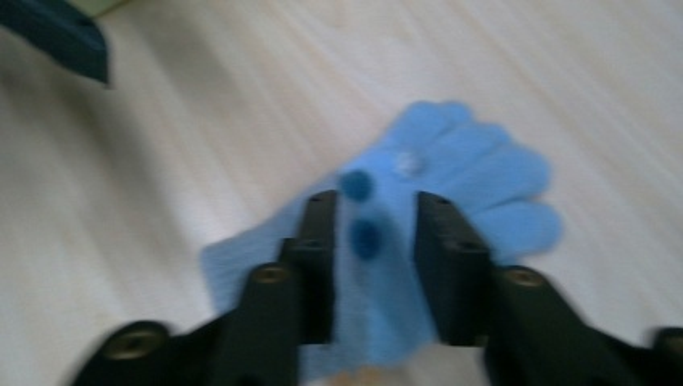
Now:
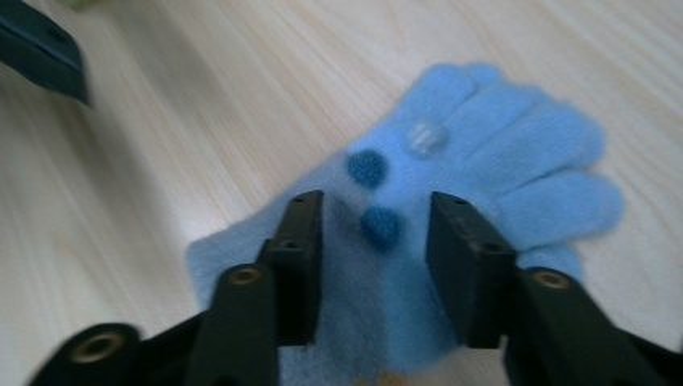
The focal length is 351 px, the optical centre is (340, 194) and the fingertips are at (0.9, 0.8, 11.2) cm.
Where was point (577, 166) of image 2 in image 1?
[527, 197]
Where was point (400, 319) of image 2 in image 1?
[378, 318]
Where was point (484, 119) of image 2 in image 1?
[455, 153]
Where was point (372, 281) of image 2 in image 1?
[357, 286]
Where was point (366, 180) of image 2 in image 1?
[357, 196]
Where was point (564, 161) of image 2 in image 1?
[517, 193]
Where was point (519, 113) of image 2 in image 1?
[484, 148]
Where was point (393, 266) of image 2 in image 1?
[375, 274]
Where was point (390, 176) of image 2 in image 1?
[378, 193]
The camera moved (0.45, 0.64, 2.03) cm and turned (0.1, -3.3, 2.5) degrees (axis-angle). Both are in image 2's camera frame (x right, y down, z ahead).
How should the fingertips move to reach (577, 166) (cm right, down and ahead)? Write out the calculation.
In image 1: (527, 197)
Lens distortion: small
With the camera's turn undone = (527, 197) rotated by (-0.1, 3.3, -2.5) degrees = (554, 189)
Parallax in x = 554 - 577 = -23 px
Pixels from centre = 554 - 340 = 214 px
Depth = (focal length × move right - pixels from centre × move ahead) / parallax = (351 × 0.45 - 214 × 2.03) / (-23) = (157.95 - 434.42) / (-23) = -276.47 / (-23) = 12.0 cm
Right of the camera = (x - centre x) × depth / focal length = (577 - 340) × 12.0 / 351 = 8.1 cm
Down from the camera = (y - centre y) × depth / focal length = (166 - 194) × 12.0 / 351 = -1.0 cm
Offset = (right, down, depth) - fingertips = (8.1, -1.0, 12.0) - (0.9, 0.8, 11.2) = (7.2, -1.8, 0.8) cm
If I closed now, would that point be between the fingertips? no
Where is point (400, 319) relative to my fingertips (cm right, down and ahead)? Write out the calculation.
In image 1: (378, 318)
Lens distortion: small
With the camera's turn undone = (378, 318) rotated by (-0.1, 3.3, -2.5) degrees = (404, 317)
Parallax in x = 404 - 400 = 4 px, too small to triangulate
Estimated depth ≈ 9.0 cm
Right of the camera = (x - centre x) × depth / focal length = (400 - 340) × 9.0 / 351 = 1.5 cm
Down from the camera = (y - centre y) × depth / focal length = (319 - 194) × 9.0 / 351 = 3.2 cm
Offset = (right, down, depth) - fingertips = (1.5, 3.2, 9.0) - (0.9, 0.8, 11.2) = (0.6, 2.4, -2.2) cm
If I closed now, would that point be between the fingertips? maybe
